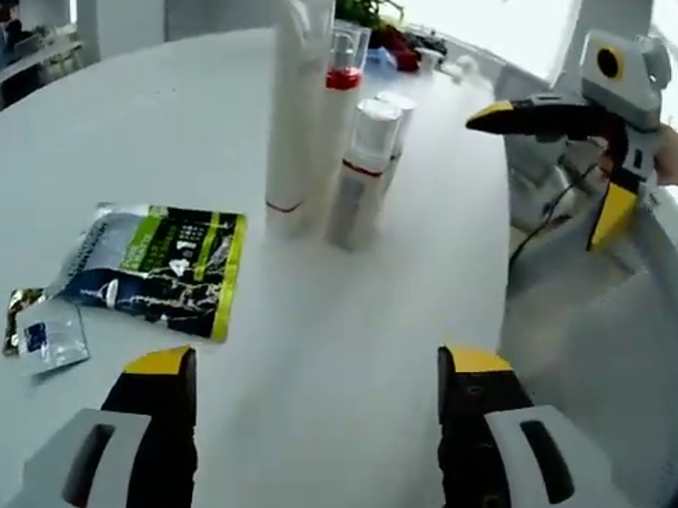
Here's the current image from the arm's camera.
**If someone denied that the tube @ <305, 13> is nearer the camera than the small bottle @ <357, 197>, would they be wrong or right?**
wrong

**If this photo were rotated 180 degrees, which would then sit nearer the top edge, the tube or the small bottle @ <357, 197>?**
the small bottle

